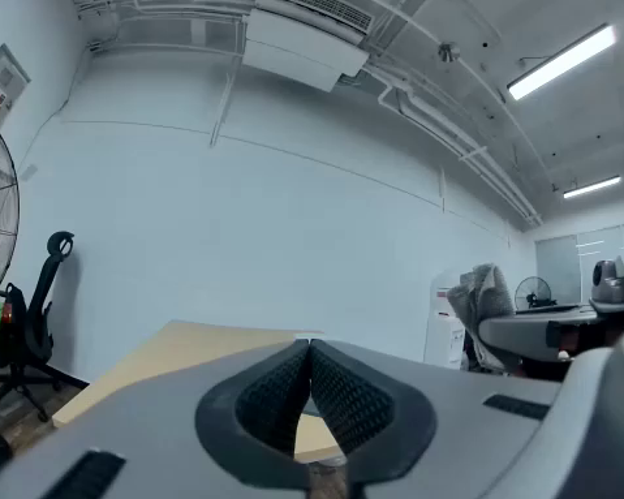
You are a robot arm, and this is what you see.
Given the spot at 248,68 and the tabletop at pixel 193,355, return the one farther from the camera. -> That would be the spot at 248,68.
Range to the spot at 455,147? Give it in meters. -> The depth is 1.809m.
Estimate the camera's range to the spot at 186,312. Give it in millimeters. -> I'd say 1137mm.
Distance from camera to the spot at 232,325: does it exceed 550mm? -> Yes.
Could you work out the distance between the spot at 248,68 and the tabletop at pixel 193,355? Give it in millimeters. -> About 2472mm, straight-line.
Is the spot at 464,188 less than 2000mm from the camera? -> No.
